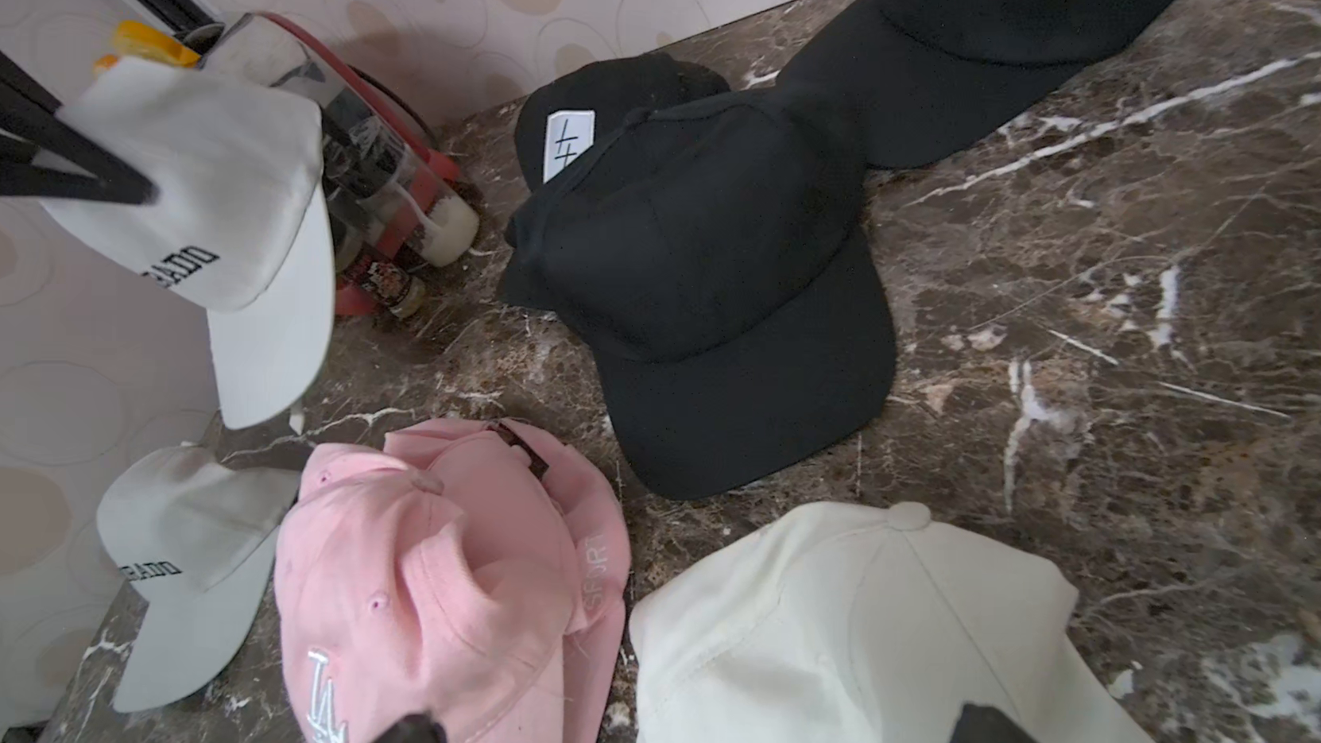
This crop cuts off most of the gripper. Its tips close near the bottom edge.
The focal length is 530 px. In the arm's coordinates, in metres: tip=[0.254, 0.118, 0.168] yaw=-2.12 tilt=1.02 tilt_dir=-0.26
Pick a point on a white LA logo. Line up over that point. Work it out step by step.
White LA logo: at (323, 692)
Going straight down, the gripper lands at: (848, 740)
Error right in the picture ≈ -0.190 m
Error up in the picture ≈ 0.014 m
Picture right, in the arm's axes = (cos(yaw), sin(yaw)) = (cos(-2.12), sin(-2.12)) = (-0.522, -0.853)
Picture up, in the arm's axes = (-sin(yaw), cos(yaw)) = (0.853, -0.522)
Move = error right · picture right + error up · picture up = -0.190 · (-0.522, -0.853) + 0.014 · (0.853, -0.522) = (0.111, 0.155) m
Goal = tip + move = (0.254, 0.118) + (0.111, 0.155) = (0.365, 0.273) m
Distance to move = √(0.111² + 0.155²) = 0.191 m
Lined up already (within 0.02 m)? 0.191 ≥ 0.02, so no
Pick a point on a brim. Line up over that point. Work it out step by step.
Brim: at (720, 418)
Going straight down, the gripper lands at: (848, 740)
Error right in the picture ≈ -0.051 m
Error up in the picture ≈ 0.143 m
Picture right, in the arm's axes = (cos(yaw), sin(yaw)) = (cos(-2.12), sin(-2.12)) = (-0.522, -0.853)
Picture up, in the arm's axes = (-sin(yaw), cos(yaw)) = (0.853, -0.522)
Move = error right · picture right + error up · picture up = -0.051 · (-0.522, -0.853) + 0.143 · (0.853, -0.522) = (0.149, -0.031) m
Goal = tip + move = (0.254, 0.118) + (0.149, -0.031) = (0.403, 0.087) m
Distance to move = √(0.149² + (-0.031)²) = 0.152 m
Lined up already (within 0.02 m)? 0.152 ≥ 0.02, so no
